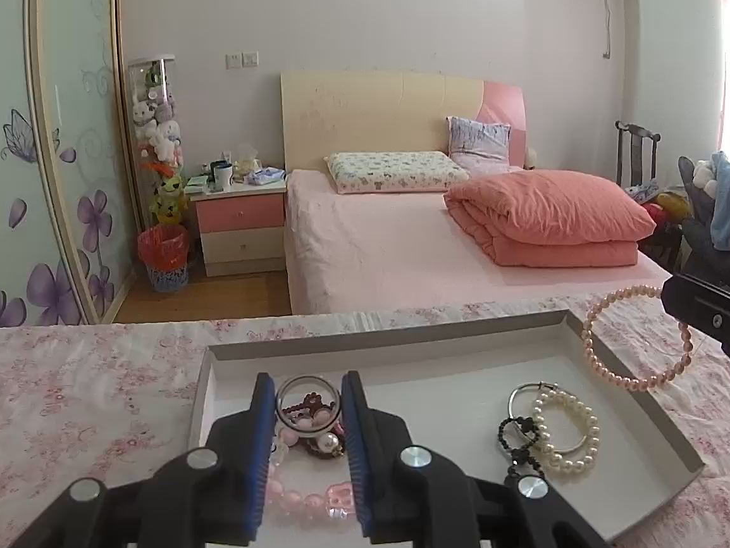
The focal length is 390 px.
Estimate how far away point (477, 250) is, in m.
1.216
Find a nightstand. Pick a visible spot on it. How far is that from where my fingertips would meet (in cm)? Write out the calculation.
Where the fingertips would meet: pixel (307, 391), depth ≈ 13.1 cm
Nightstand: pixel (241, 224), depth ≈ 189.0 cm
Forward = object depth - fingertip depth = 189.0 - 13.1 = 175.9 cm
Right of the fingertips ≈ -33.3 cm
Down from the fingertips ≈ -36.0 cm
Straight-line distance = sqrt(forward^2 + right^2 + down^2) = sqrt(175.9^2 + (-33.3)^2 + (-36.0)^2) = 182.6 cm
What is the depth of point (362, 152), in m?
2.047
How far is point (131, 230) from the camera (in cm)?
202.9
